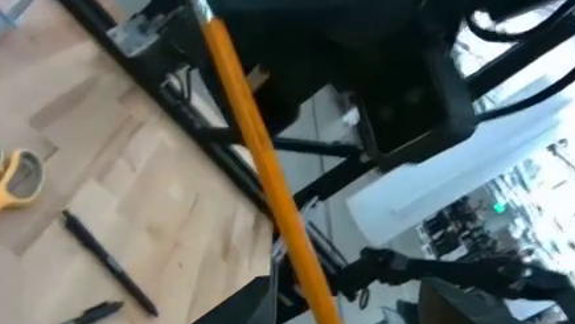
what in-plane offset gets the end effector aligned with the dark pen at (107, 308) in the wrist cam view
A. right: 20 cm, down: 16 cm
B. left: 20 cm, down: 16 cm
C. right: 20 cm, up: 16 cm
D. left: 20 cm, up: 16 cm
B. left: 20 cm, down: 16 cm
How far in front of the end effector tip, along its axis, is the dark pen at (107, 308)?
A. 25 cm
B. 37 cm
A. 25 cm
